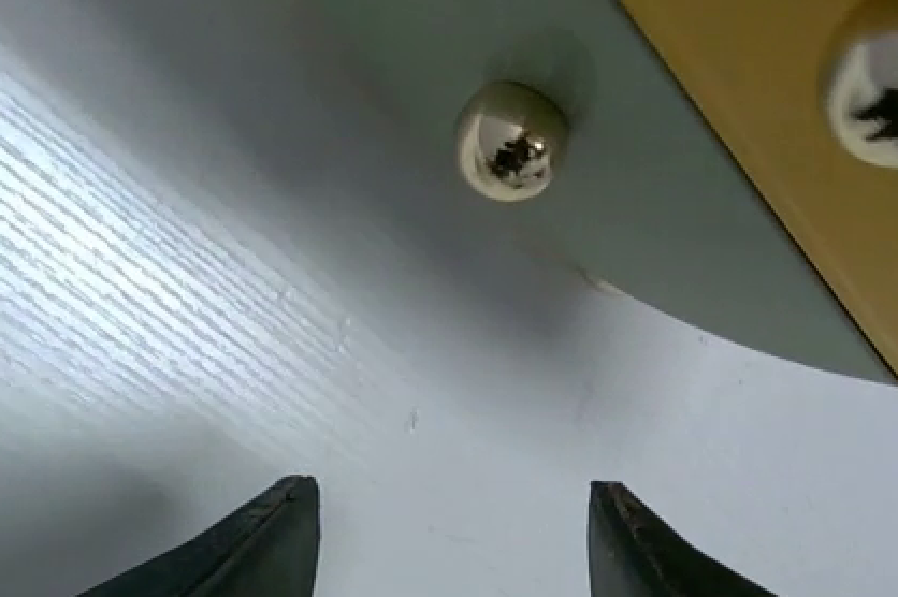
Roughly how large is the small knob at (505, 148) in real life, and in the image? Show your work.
Real size ≈ 2.1 cm
Opposite edges: (485, 193), (532, 90)
Size in the image = √((532 − 485)² + (193 − 90)²) = 113 px
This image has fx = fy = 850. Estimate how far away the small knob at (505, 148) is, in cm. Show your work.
Distance from the camera = focal length × real size ÷ size in the image = 850 × 2.1 ÷ 113 = 15.8 cm
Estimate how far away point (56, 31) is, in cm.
16.9
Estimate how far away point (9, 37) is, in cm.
16.4
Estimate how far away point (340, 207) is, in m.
0.212
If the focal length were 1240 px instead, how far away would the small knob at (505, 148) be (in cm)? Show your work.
Distance from the camera = focal length × real size ÷ size in the image = 1240 × 2.1 ÷ 113 = 23.0 cm
